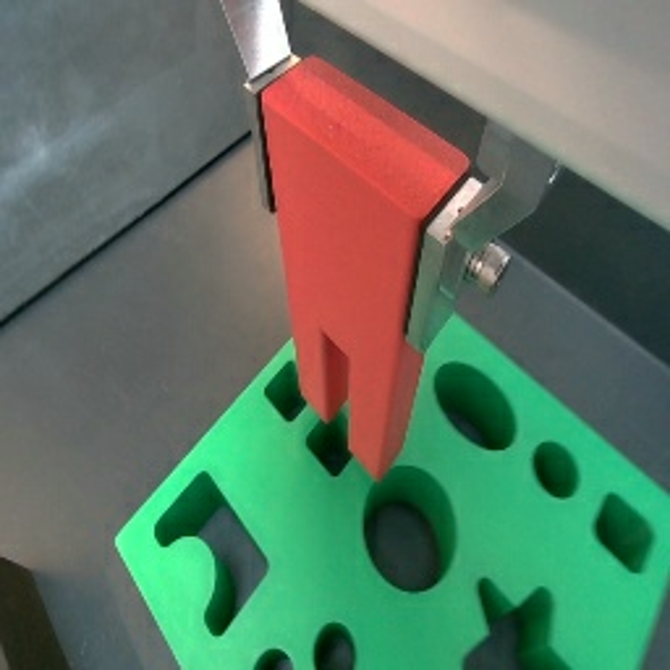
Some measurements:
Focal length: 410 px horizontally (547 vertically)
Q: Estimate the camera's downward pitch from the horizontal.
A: Around 56 degrees.
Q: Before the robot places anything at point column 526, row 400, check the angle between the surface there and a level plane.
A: Around 0 degrees.
